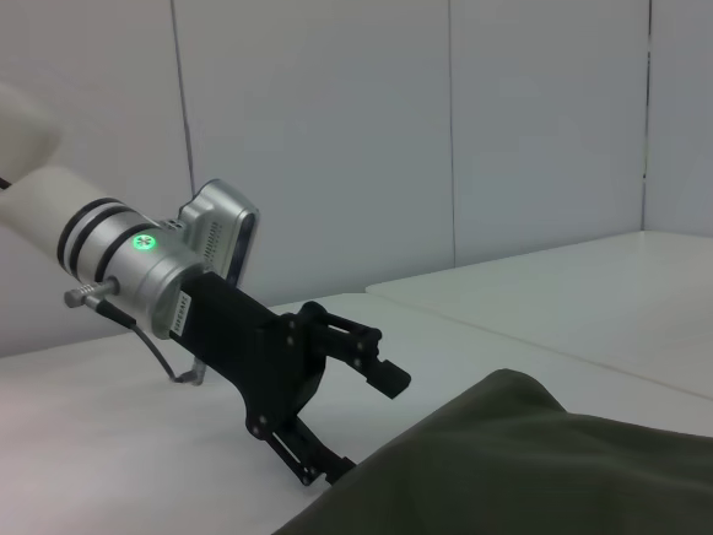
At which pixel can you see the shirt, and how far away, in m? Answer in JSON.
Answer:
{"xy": [560, 482], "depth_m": 0.455}

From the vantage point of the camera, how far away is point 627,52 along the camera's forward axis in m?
1.212

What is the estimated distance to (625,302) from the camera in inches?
33.86

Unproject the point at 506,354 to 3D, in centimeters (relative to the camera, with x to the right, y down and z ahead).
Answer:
(14.2, 8.2, 70.1)

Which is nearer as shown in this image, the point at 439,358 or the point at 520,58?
the point at 439,358

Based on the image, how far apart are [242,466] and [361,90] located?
61.1cm

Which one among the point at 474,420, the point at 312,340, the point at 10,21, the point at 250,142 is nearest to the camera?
the point at 312,340

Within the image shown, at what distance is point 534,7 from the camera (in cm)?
109.8

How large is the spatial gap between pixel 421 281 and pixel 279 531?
0.651 metres

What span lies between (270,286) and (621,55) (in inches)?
27.38

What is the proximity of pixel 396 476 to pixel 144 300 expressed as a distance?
193mm

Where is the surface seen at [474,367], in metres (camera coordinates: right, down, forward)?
(0.106, 0.090, 0.666)

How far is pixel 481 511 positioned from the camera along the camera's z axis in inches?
16.87

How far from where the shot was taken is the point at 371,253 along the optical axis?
1040mm

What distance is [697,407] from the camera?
549 mm

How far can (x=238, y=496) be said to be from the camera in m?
0.461

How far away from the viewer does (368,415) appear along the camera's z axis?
57.2 cm

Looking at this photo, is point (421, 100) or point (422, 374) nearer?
point (422, 374)
